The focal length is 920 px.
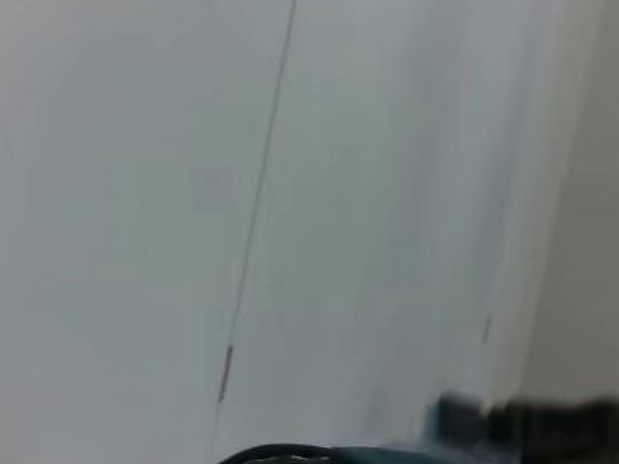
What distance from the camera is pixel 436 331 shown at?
1075 millimetres

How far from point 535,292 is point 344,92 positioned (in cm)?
90.4

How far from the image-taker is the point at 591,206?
1562mm

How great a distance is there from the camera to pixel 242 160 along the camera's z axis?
2.003 ft

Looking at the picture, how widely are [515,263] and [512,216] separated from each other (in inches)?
4.08

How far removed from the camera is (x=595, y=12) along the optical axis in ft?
4.974

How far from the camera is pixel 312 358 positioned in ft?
2.546

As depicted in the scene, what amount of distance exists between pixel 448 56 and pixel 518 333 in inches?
26.68

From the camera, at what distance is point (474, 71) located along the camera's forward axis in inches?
39.86

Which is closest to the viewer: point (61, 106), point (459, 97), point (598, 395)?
point (61, 106)

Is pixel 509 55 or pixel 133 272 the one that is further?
pixel 509 55

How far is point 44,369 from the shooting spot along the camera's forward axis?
0.472 meters

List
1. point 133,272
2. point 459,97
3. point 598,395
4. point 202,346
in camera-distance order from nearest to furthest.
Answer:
point 133,272 < point 202,346 < point 459,97 < point 598,395

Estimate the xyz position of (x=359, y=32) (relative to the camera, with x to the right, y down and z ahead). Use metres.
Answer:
(0.039, -0.158, 0.734)

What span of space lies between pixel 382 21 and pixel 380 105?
71 mm

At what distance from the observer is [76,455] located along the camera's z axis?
50.9 centimetres

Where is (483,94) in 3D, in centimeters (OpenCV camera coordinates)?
(19.7, -15.6, 105.7)

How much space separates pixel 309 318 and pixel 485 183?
454 millimetres

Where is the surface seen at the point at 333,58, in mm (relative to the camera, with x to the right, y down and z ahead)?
(18, -132, 701)

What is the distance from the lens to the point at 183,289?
0.576 metres

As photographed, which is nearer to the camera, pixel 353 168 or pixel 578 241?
pixel 353 168

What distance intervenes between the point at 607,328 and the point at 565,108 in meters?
0.375

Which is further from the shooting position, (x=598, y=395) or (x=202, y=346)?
(x=598, y=395)
